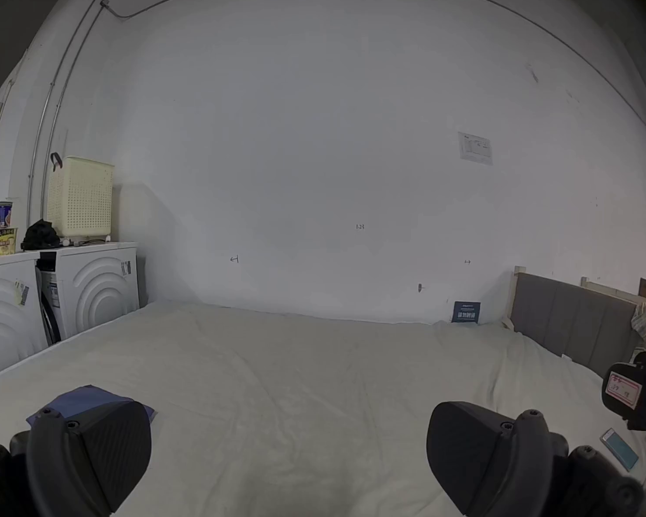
**Question:** How much farther from the camera is the spot at pixel [220, 101] than the cream basket at [79, 198]? Tell me briefly.
**Answer:** Estimated 32.7 cm.

**Question:** Depth to the blue cloth at [93, 399], please. Tell me briefly.
**Answer:** The blue cloth at [93, 399] sits about 32.1 cm away.

**Question:** Checking: how far is the spot at pixel [254, 432] from my camera right now? Tell me briefly.
**Answer:** It's 39.0 cm away.

**Question:** How far apart, point to point, are the blue cloth at [93, 399] and the cream basket at [79, 198]? Tell me briefly.
**Answer:** Roughly 118.1 cm.

**Question:** How far into the scene is the spot at pixel [471, 308], counting from the camera? Tell me briefly.
**Answer:** 122.7 cm from the camera.

**Question:** Is distance camera to the spot at pixel [296, 124] smaller than 80 cm? Return a boolean.
**Answer:** False

**Question:** Which is at less depth: the spot at pixel [241, 370] or the spot at pixel [305, 149]? Tell me briefly.
**Answer:** The spot at pixel [241, 370], by the look of it.

**Question:** Give me the range from the camera to the spot at pixel [364, 96]. Tell me briefly.
**Answer:** It's about 117.4 cm away.

